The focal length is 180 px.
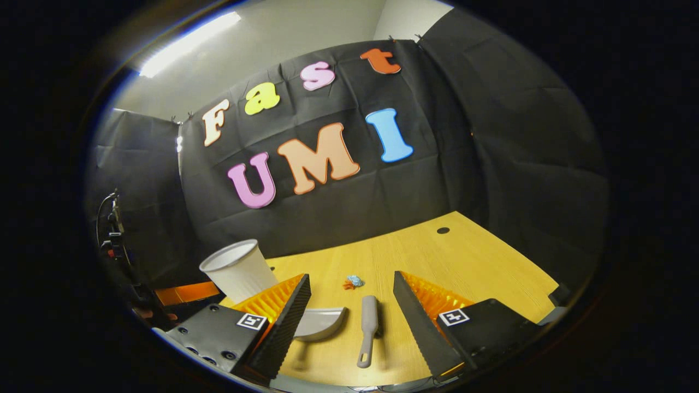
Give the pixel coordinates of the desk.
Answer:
(464,262)

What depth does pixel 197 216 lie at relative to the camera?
30.64 inches

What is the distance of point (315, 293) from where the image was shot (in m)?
0.468

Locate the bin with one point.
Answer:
[238,268]

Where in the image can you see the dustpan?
[321, 321]

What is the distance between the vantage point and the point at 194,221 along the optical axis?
782 millimetres

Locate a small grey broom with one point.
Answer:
(368, 327)

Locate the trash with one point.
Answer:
(349,284)

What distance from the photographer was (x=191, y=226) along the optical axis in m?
0.783
